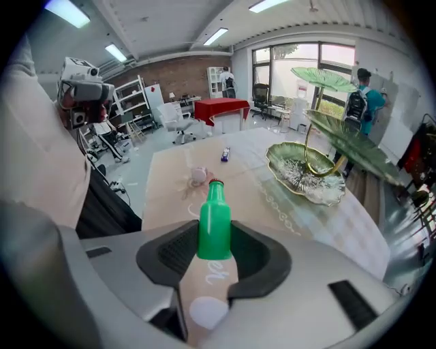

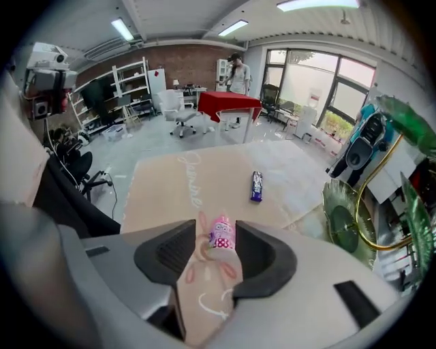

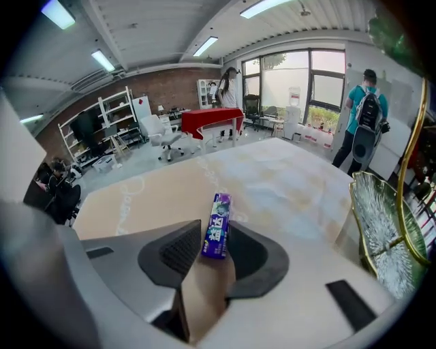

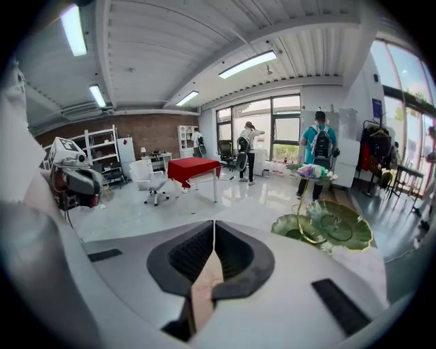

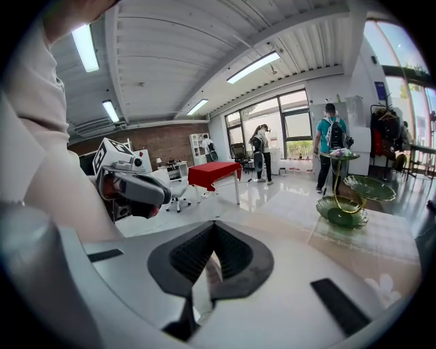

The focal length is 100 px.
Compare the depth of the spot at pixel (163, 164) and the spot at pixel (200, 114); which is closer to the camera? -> spot at pixel (163, 164)
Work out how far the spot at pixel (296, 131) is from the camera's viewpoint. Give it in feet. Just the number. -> 8.7
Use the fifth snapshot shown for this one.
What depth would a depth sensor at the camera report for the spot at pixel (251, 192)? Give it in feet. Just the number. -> 7.4
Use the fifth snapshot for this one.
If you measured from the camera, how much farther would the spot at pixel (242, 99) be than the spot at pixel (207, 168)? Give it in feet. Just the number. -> 5.5
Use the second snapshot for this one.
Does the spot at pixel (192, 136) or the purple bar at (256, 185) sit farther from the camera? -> spot at pixel (192, 136)
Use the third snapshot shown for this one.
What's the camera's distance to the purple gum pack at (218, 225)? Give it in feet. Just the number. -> 0.3
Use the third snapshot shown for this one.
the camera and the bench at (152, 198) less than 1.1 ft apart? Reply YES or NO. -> YES
